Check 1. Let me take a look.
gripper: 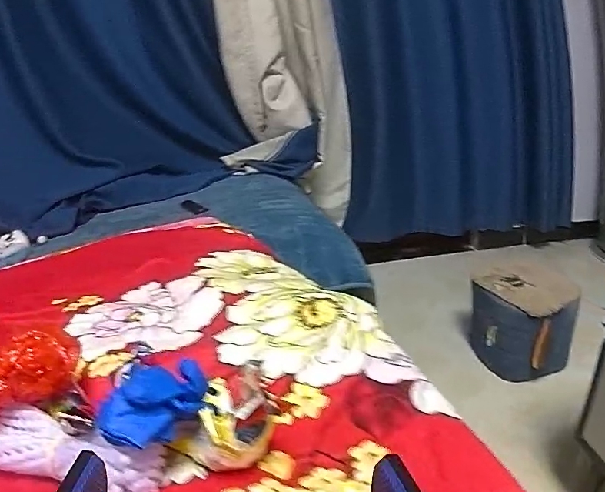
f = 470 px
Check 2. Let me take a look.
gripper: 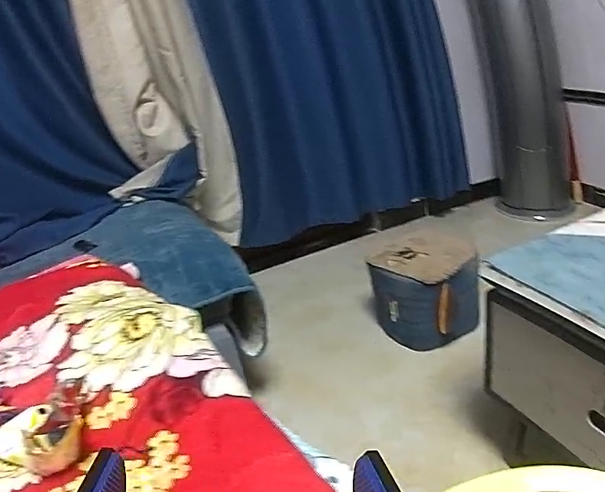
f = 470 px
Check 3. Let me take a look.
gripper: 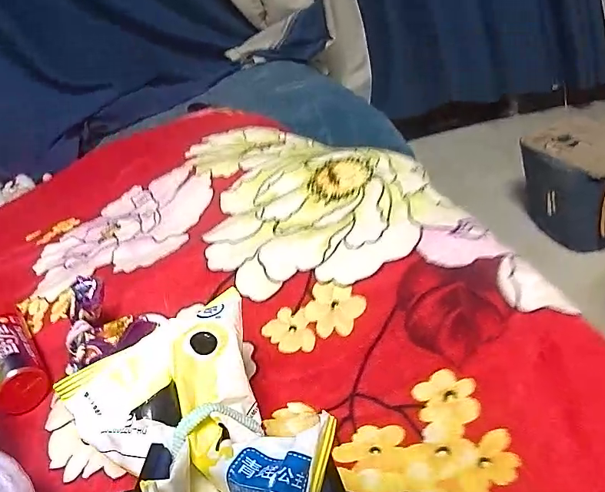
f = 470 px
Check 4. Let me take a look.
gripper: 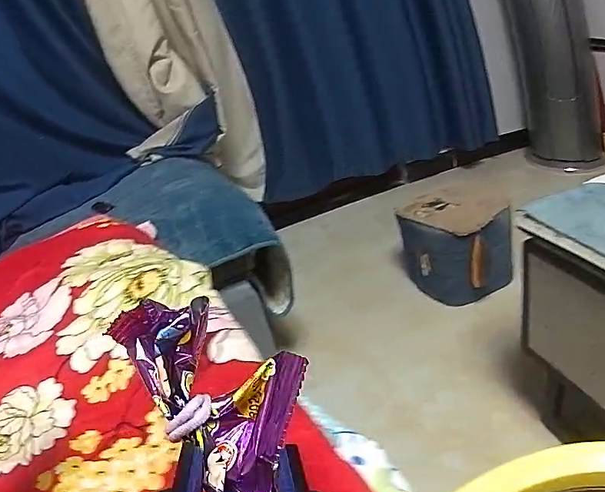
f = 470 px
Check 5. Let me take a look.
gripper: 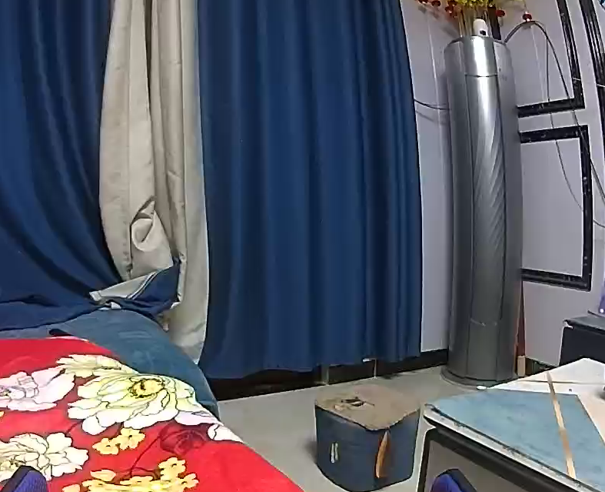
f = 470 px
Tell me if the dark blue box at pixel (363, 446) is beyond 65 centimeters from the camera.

yes

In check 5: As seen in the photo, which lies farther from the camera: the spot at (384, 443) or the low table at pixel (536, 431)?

the spot at (384, 443)

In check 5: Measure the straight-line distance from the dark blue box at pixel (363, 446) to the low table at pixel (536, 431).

~64.1 centimeters

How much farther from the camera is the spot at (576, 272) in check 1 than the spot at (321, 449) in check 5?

45.5 centimeters

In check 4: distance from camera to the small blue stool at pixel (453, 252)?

~117.5 centimeters

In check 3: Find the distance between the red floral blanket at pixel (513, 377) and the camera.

~14.5 centimeters

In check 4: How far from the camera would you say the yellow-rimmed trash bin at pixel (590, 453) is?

~22.1 centimeters

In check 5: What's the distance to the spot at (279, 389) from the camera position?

~217.8 centimeters

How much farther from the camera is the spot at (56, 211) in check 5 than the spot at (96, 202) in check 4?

33.9 centimeters

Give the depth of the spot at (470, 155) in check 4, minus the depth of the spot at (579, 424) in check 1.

141.8 centimeters

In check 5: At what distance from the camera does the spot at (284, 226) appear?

~208.9 centimeters

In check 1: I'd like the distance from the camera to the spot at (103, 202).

~148.1 centimeters

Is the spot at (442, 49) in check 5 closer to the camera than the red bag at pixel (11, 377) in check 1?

no

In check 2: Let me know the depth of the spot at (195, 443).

~26.9 centimeters

